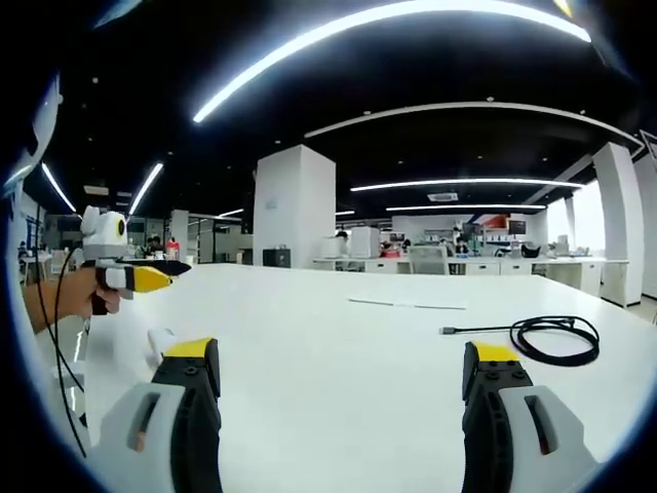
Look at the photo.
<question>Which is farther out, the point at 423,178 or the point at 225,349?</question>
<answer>the point at 423,178</answer>
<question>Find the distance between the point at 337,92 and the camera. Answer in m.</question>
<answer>~2.14 meters</answer>
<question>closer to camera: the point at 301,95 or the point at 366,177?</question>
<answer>the point at 301,95</answer>
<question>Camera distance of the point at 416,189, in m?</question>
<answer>~4.99 meters</answer>
